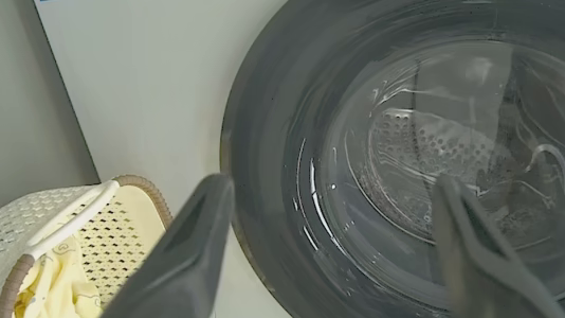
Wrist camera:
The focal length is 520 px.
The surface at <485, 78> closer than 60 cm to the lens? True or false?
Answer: true
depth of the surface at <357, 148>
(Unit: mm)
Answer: 568 mm.
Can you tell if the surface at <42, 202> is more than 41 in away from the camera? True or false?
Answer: false
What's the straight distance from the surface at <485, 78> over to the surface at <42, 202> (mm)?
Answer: Best guess: 425 mm.
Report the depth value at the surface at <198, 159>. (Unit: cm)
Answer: Roughly 55.9 cm from the viewpoint.
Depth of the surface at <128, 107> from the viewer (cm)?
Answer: The surface at <128, 107> sits about 55.0 cm away.
